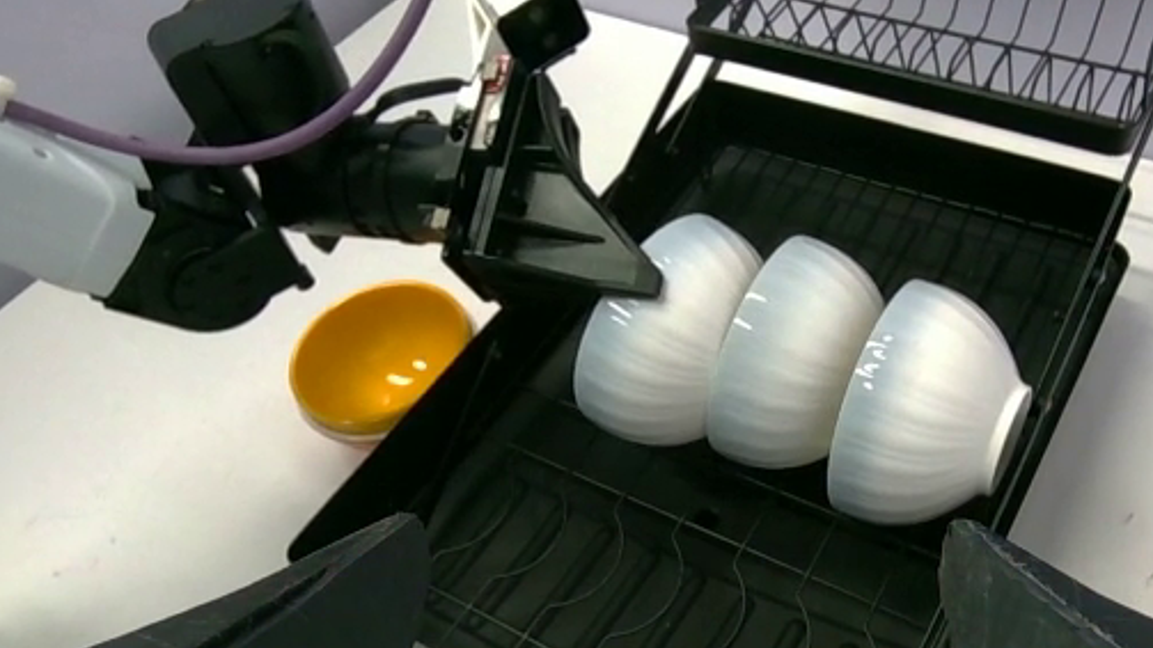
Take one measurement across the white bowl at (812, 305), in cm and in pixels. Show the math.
Real size ≈ 10.9 cm
Opposite edges: (751, 463), (831, 249)
Apparent size = sqrt((831 - 751)^2 + (463 - 249)^2) = 228 px
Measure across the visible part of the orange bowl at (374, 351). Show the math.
Real size ≈ 11.4 cm
Opposite edges: (307, 418), (438, 287)
Apparent size = sqrt((438 - 307)^2 + (418 - 287)^2) = 185 px
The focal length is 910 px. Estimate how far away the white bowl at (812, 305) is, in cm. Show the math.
Distance = focal length * real size / apparent size = 910 * 10.9 / 228 = 43.5 cm
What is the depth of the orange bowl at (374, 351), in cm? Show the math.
Distance = focal length * real size / apparent size = 910 * 11.4 / 185 = 56.1 cm
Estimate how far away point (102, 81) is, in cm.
75.7
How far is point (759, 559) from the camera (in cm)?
48.5
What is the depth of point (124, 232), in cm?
38.2
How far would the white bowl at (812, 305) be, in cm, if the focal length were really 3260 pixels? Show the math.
Distance = focal length * real size / apparent size = 3260 * 10.9 / 228 = 155.9 cm
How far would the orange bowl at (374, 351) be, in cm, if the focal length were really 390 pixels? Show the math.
Distance = focal length * real size / apparent size = 390 * 11.4 / 185 = 24.0 cm
